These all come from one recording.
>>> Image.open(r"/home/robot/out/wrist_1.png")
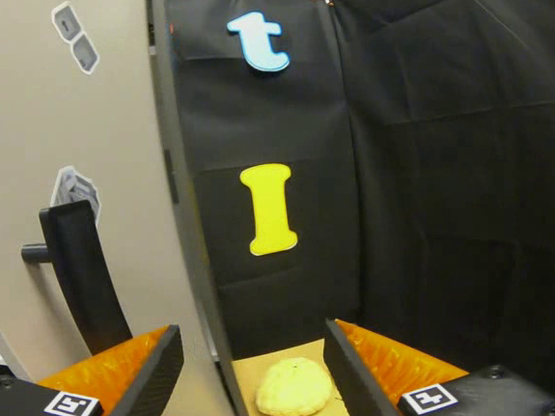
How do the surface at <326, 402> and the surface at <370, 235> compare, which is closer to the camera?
It looks like the surface at <326, 402> is nearer.

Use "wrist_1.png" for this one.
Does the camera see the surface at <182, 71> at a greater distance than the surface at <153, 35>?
Yes

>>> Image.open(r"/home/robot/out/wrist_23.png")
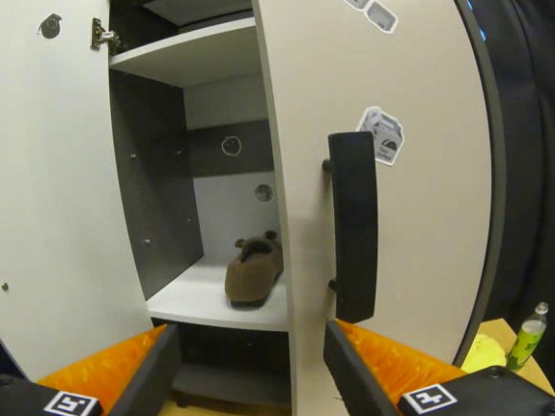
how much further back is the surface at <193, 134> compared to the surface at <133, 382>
It's 582 millimetres farther away.

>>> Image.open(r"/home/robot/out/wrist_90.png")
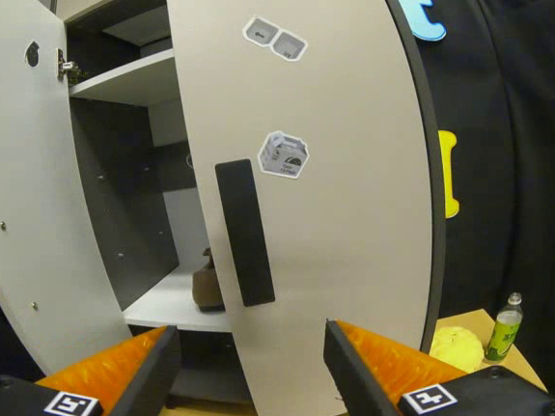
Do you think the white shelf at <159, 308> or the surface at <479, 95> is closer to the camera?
Closer: the white shelf at <159, 308>

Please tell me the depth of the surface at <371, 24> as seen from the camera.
I'd say 288 millimetres.

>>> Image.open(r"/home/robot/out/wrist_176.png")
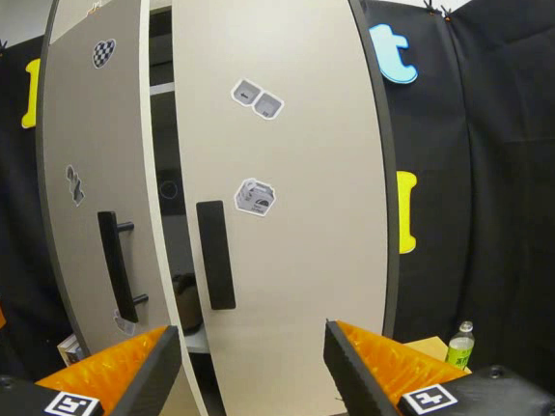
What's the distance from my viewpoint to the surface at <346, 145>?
Roughly 374 millimetres.

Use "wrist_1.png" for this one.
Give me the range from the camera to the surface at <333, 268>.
It's 1141 millimetres away.

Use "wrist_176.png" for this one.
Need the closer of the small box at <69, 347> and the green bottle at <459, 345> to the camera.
I'd say the small box.

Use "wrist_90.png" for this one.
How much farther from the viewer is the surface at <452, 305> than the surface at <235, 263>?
by 692 millimetres

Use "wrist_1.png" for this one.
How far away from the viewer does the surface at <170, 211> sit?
It's roughly 308 millimetres from the lens.

